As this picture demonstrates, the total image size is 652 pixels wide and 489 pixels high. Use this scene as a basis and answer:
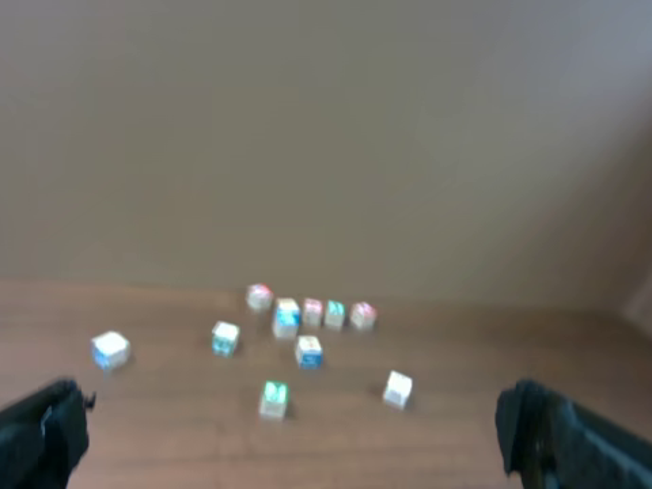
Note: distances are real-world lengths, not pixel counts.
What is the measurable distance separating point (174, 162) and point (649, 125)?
0.831m

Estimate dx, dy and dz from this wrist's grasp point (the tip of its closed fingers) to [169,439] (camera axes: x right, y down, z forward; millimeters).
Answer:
(-168, 183, 384)

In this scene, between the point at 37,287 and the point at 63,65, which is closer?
the point at 63,65

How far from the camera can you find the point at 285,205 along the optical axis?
2.325 ft

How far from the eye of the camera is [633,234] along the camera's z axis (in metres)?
0.958

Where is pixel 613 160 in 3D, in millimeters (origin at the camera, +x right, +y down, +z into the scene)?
(531, -155, 843)

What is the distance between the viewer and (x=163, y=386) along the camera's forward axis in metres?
0.540

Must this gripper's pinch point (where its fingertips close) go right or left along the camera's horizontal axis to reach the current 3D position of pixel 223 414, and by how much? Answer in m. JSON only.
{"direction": "left", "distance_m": 0.118}

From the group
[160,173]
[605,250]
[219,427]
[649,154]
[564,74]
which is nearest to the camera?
[219,427]

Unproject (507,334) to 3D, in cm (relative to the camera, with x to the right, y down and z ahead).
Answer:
(34.2, 17.1, 85.2)

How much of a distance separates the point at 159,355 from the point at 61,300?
0.598 feet

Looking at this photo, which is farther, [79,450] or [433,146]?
[433,146]

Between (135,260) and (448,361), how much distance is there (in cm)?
53.2

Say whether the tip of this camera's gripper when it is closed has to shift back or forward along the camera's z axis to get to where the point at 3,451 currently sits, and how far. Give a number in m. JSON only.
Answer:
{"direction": "back", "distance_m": 0.028}

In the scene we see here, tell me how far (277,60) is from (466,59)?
284mm

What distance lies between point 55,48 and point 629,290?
1208 mm

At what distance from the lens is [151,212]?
2.143ft

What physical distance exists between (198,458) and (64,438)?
0.439 meters

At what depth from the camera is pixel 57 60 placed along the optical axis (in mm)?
523

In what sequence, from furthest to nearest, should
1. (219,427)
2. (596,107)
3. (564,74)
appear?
(596,107)
(564,74)
(219,427)

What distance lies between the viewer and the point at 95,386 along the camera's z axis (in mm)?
514

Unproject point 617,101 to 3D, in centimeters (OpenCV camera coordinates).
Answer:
(49.7, -24.5, 77.8)

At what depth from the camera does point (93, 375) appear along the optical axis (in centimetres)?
52.6

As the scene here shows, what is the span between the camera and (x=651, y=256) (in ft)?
3.304

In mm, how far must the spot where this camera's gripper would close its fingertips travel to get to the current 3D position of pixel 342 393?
543

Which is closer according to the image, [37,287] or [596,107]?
[37,287]

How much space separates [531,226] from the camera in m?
0.870
